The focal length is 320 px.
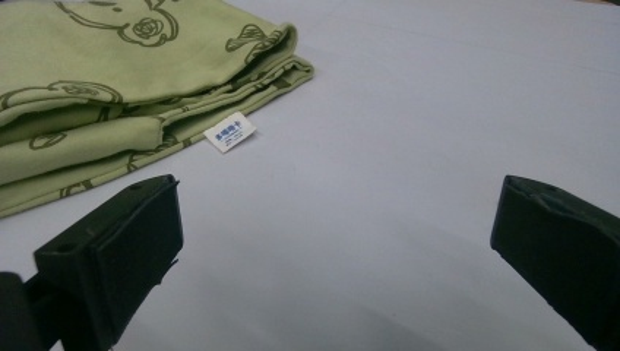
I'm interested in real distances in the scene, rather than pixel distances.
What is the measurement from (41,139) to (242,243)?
0.111 m

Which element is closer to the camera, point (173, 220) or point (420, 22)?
point (173, 220)

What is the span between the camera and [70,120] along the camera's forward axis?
160 mm

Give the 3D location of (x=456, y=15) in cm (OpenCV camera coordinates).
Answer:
(14.6, -15.9, 31.3)

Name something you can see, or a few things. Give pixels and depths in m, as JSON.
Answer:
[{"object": "small white label", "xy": [228, 132], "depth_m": 0.189}, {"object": "cloth", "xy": [125, 94], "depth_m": 0.175}]

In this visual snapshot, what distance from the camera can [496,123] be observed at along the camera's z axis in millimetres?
199

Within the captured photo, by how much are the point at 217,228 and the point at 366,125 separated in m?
0.110

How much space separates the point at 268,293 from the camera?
0.126 m

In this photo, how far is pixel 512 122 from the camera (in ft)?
0.657

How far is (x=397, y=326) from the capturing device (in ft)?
0.387

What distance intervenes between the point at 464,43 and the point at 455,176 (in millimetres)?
166

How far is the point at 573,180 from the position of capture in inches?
6.54

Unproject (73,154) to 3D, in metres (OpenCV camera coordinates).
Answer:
(-0.117, -0.010, 0.157)

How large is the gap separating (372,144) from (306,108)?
0.052m

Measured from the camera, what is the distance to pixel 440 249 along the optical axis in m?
0.140

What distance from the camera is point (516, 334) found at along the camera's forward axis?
0.115 metres

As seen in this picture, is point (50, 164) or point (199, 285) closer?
point (199, 285)

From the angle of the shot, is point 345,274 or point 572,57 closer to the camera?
point 345,274
